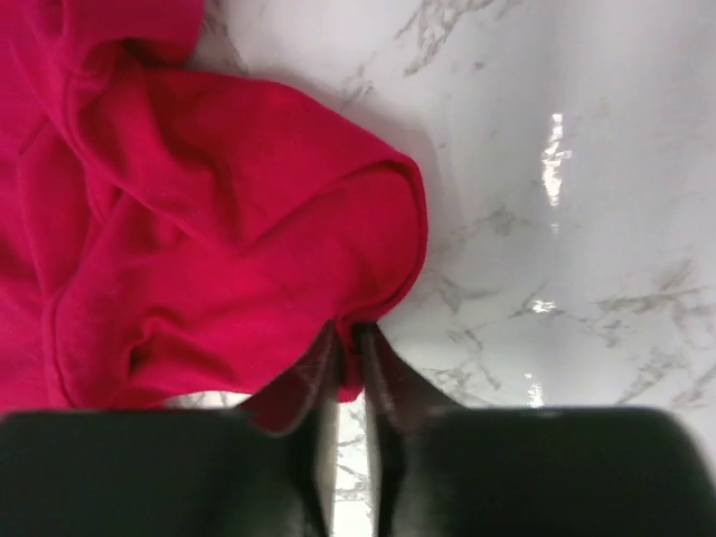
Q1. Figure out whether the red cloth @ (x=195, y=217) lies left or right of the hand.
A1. Left.

